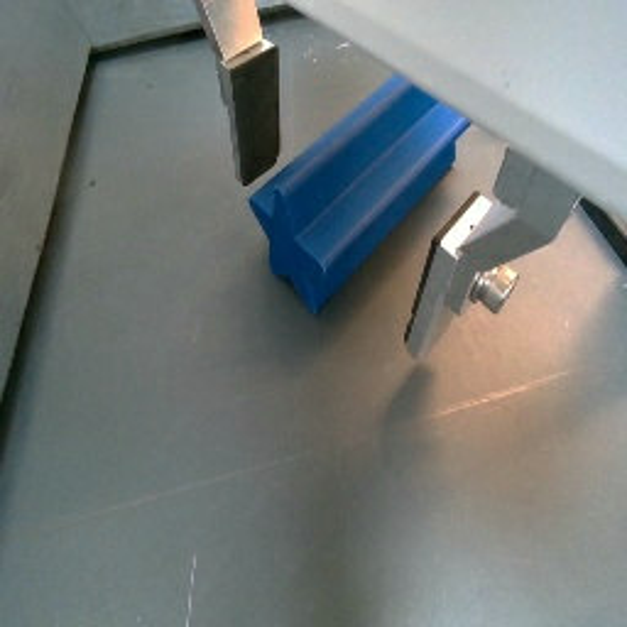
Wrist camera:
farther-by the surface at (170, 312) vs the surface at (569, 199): 0.09 meters
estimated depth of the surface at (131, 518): 0.13 meters
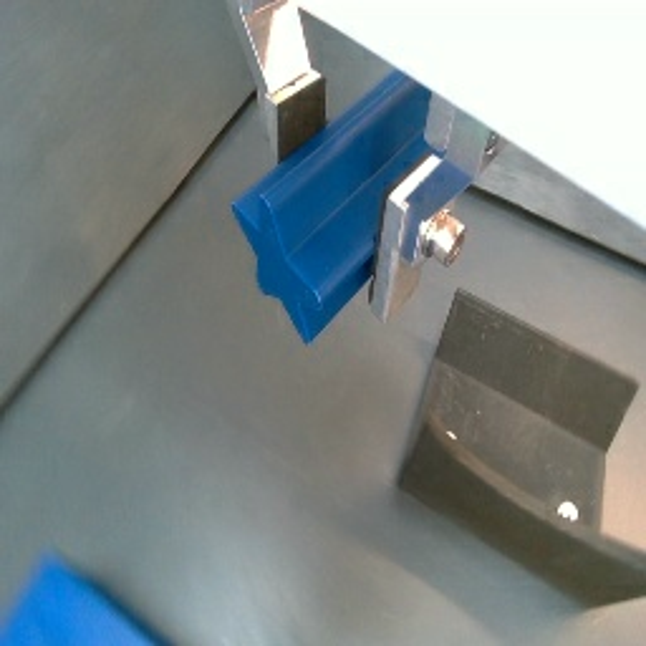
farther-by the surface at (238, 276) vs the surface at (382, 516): 0.08 meters
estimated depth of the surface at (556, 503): 0.24 meters
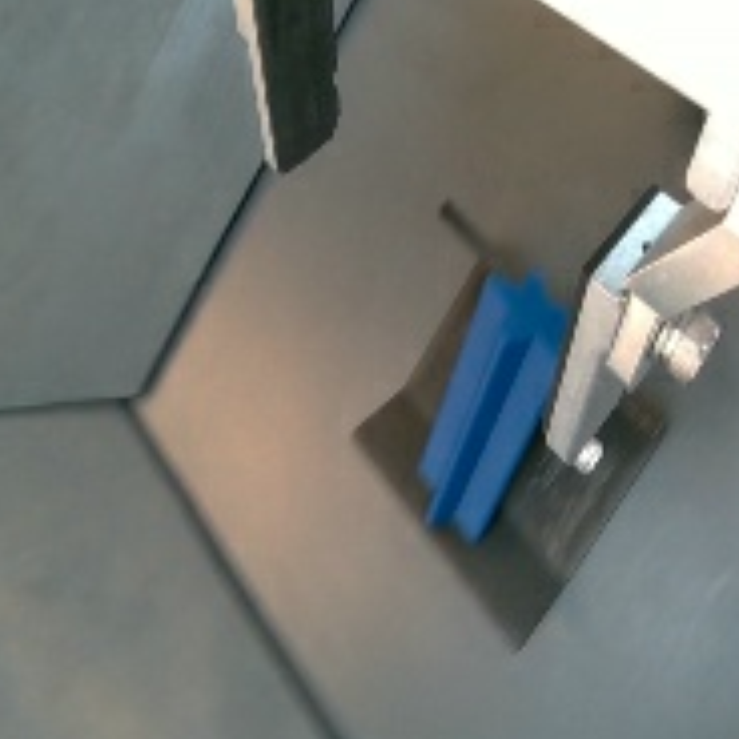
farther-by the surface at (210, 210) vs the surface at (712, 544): 0.13 meters
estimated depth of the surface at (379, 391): 0.38 meters
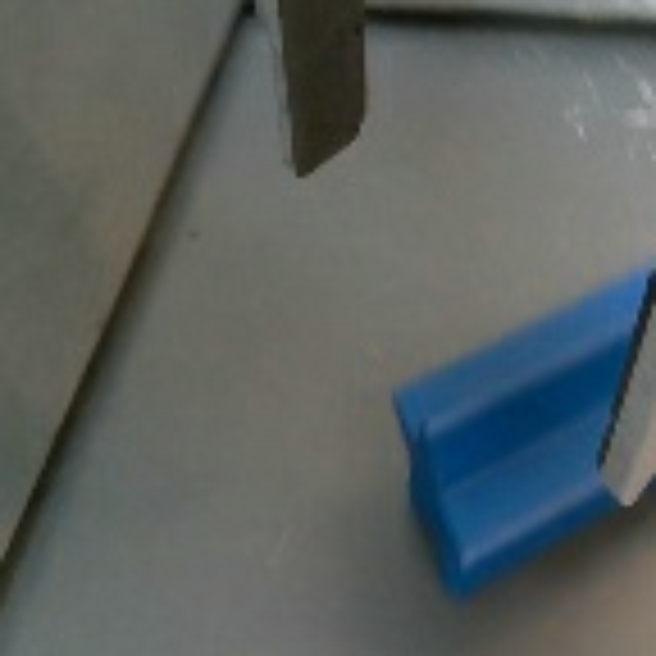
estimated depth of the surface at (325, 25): 0.16 meters
